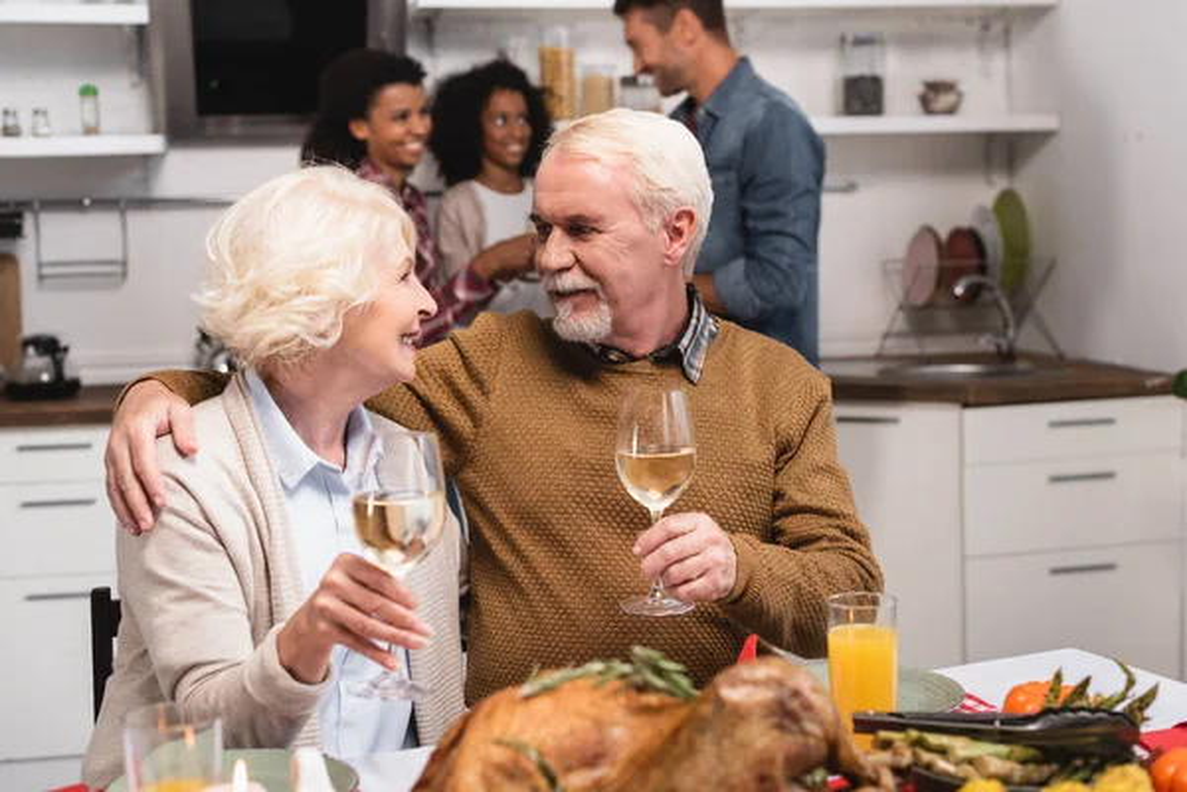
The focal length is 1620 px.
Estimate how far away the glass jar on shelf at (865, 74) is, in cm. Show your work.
Endpoints: (863, 34), (863, 116)
Real size ≈ 22.2 cm
Apparent size = 116 − 34 = 82 px
Depth = focal length × real size ÷ apparent size = 1620 × 22.2 ÷ 82 = 438.6 cm
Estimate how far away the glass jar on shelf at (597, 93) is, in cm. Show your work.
Endpoints: (597, 63), (597, 113)
Real size ≈ 12.7 cm
Apparent size = 113 − 63 = 50 px
Depth = focal length × real size ÷ apparent size = 1620 × 12.7 ÷ 50 = 411.5 cm
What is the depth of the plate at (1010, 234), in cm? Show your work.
Endpoints: (1006, 187), (1018, 292)
Real size ≈ 29.2 cm
Apparent size = √((1018 − 1006)² + (292 − 187)²) = 106 px
Depth = focal length × real size ÷ apparent size = 1620 × 29.2 ÷ 106 = 446.3 cm
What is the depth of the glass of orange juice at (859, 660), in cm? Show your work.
Endpoints: (851, 591), (851, 729)
Real size ≈ 12.6 cm
Apparent size = 729 − 591 = 138 px
Depth = focal length × real size ÷ apparent size = 1620 × 12.6 ÷ 138 = 147.9 cm
